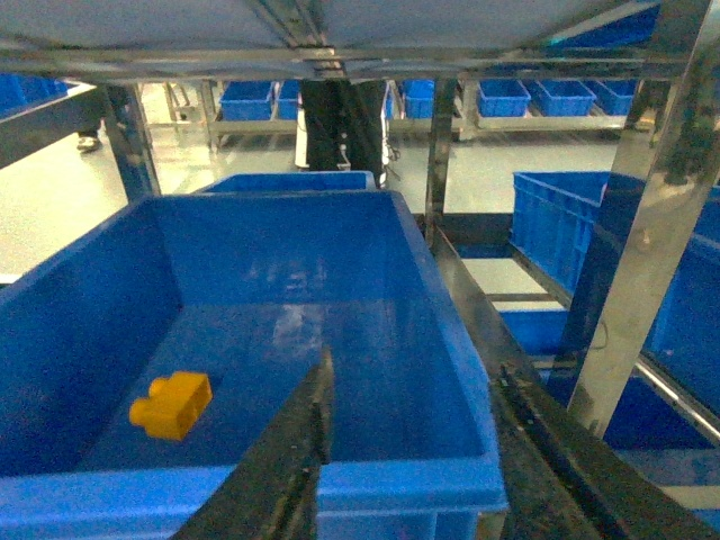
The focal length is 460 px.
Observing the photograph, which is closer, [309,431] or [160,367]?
[309,431]

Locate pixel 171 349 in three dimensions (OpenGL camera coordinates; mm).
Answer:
(-250, -83, -575)

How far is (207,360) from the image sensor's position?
55.6 cm

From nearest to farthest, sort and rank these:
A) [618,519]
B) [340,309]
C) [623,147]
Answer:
[618,519], [623,147], [340,309]

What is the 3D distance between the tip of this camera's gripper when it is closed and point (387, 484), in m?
0.11

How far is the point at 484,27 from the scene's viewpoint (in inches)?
13.94

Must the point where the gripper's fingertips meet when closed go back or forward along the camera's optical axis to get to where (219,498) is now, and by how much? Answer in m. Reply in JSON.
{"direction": "back", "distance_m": 0.033}

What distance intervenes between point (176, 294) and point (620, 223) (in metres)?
0.58

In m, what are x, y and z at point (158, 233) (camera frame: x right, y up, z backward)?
(-0.289, 0.068, -0.620)

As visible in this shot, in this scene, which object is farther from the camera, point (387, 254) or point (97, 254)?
point (387, 254)

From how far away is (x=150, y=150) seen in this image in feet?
3.11

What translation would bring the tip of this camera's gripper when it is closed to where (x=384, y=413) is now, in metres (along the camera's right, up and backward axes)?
(0.004, -0.112, -0.374)

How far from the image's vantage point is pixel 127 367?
1.667ft

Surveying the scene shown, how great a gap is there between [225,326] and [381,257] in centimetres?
23.5

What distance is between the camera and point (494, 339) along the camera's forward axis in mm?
584

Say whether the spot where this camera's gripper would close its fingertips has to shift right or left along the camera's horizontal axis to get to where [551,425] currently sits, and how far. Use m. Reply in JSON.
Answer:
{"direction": "right", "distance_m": 0.022}

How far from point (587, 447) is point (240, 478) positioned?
0.06 meters

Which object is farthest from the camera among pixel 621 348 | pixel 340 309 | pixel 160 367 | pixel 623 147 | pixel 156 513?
pixel 340 309

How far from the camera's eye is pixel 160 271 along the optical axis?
618mm

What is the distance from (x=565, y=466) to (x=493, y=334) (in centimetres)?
53.6

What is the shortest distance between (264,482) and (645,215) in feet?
0.89

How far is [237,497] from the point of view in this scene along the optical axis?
67mm

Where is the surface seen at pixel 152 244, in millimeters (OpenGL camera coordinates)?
(-287, 51, -602)

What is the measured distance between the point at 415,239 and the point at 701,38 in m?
0.28

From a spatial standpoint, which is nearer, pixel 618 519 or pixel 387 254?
pixel 618 519

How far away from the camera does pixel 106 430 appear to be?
45.1 cm

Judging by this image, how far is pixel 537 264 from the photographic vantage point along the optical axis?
919 mm
